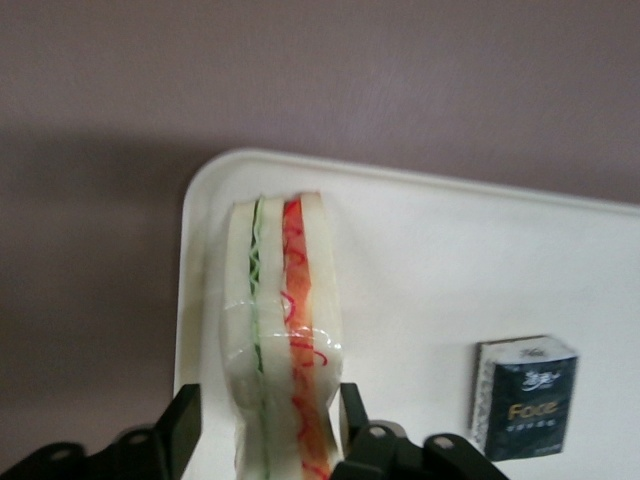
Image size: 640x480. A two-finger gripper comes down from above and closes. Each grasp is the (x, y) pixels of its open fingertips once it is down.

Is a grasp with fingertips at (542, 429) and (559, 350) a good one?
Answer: No

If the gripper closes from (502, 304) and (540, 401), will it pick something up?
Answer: No

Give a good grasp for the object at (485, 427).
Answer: [[460, 420], [572, 341]]

